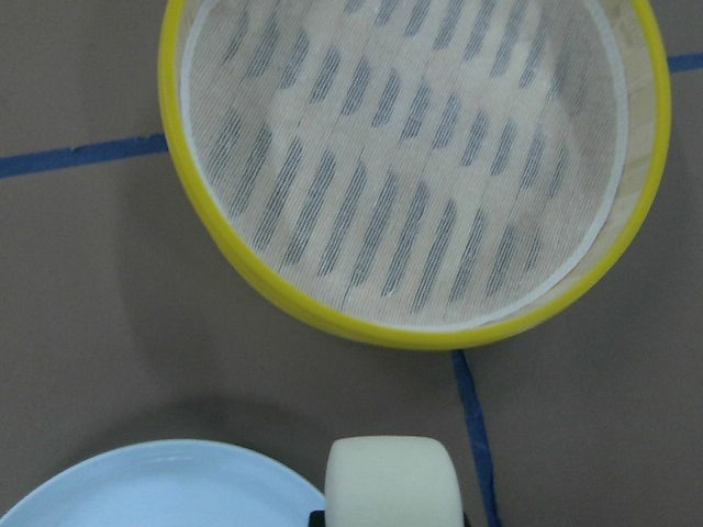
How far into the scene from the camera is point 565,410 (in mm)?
273

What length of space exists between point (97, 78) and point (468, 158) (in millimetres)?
187

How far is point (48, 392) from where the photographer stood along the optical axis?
0.767 ft

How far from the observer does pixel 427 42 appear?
0.255 metres

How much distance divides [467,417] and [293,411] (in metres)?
0.090

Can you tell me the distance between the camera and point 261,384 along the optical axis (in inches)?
9.82

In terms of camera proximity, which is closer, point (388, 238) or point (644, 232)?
point (388, 238)

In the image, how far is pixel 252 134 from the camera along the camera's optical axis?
0.232m

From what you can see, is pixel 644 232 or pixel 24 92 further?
pixel 644 232

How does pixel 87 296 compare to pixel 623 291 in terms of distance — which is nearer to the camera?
pixel 87 296

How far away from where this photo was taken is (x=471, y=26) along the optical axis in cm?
26.0

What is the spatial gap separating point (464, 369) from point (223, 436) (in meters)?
0.125

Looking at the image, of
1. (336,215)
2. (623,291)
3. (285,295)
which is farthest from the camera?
(623,291)

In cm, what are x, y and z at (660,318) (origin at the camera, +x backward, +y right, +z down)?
(-28.9, 17.6, 3.0)

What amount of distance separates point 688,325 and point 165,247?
0.290m

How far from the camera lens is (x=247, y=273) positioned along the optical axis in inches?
7.71

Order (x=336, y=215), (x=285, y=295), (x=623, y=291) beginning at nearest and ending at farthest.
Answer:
1. (x=285, y=295)
2. (x=336, y=215)
3. (x=623, y=291)

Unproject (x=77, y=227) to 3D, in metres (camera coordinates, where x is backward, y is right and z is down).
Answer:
(-0.243, -0.131, -0.018)

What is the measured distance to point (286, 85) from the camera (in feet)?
0.785

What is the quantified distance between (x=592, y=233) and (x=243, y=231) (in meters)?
0.163

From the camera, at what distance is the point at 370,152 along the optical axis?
0.243 m

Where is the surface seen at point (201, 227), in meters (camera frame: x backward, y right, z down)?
(-0.253, -0.074, -0.019)

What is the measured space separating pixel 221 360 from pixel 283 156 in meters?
0.103
